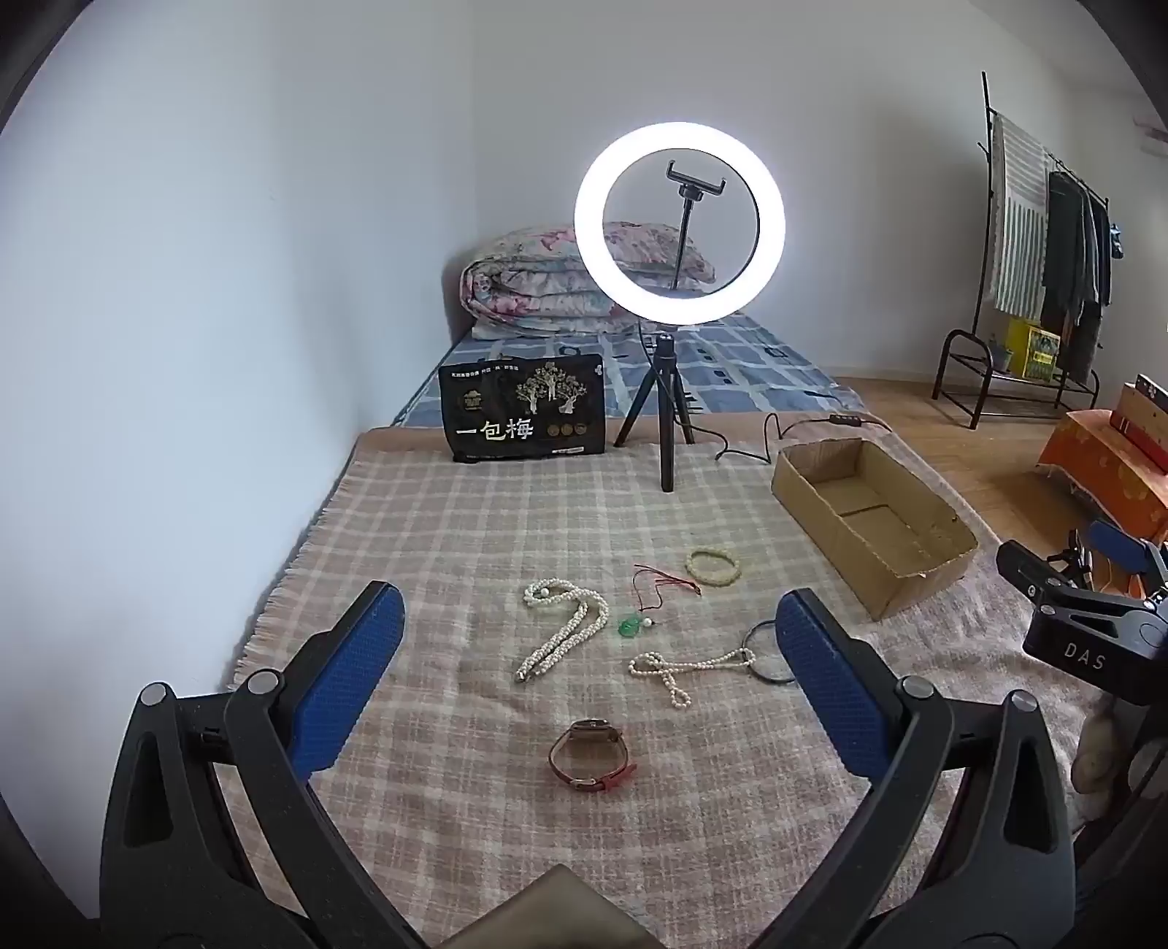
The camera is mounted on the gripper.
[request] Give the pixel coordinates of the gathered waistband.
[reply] Can't see any gathered waistband
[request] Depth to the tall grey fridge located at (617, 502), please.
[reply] Tall grey fridge not found
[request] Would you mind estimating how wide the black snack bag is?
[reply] 14.7 centimetres
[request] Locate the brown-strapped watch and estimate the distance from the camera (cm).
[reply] (590, 754), 28.9 centimetres
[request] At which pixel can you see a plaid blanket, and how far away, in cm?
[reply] (453, 555), 47.8 centimetres
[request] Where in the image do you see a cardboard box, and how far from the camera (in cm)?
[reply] (869, 512), 51.2 centimetres
